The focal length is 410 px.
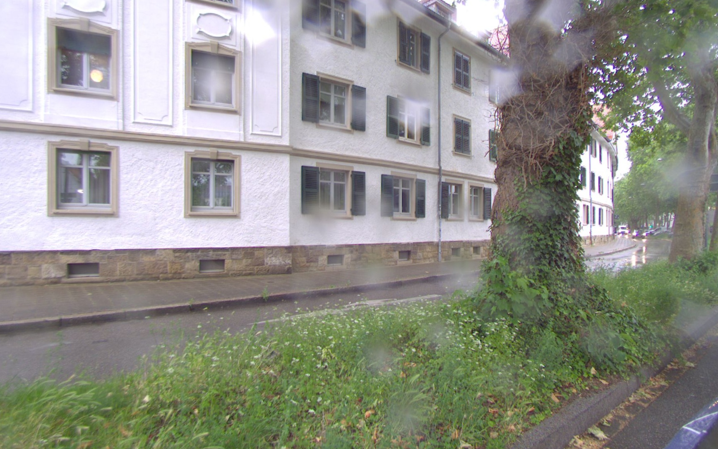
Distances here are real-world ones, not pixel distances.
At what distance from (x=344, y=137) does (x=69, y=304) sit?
30.4ft

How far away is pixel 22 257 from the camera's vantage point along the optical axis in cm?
1017

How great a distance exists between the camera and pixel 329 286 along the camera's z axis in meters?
10.5

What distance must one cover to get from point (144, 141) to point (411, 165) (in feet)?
30.8

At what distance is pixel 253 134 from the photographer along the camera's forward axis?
12.4 meters

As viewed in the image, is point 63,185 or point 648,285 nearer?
point 648,285

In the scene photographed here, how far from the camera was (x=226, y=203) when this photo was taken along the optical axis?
12.6 m

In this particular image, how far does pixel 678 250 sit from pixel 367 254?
9.02 metres

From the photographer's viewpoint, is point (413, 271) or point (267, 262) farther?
point (413, 271)

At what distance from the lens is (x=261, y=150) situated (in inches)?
492

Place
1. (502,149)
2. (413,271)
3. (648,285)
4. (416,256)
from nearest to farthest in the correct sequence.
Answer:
(502,149) < (648,285) < (413,271) < (416,256)

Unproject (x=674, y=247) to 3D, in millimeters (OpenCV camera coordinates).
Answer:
(8100, 558, 10403)

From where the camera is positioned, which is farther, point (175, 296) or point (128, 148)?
point (128, 148)

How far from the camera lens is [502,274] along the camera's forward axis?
4.35 m

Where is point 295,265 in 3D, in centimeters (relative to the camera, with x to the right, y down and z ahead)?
(-203, 126, 1317)

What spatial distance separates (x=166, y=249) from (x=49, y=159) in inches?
136

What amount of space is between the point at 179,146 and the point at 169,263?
3166 millimetres

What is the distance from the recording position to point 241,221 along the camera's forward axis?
40.4ft

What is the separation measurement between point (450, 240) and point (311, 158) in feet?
25.4

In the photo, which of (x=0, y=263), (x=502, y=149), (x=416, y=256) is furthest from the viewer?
(x=416, y=256)

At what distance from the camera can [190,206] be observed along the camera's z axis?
1187 centimetres

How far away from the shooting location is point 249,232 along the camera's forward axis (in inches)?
489

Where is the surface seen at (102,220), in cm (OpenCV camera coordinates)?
(-675, -11, 1093)
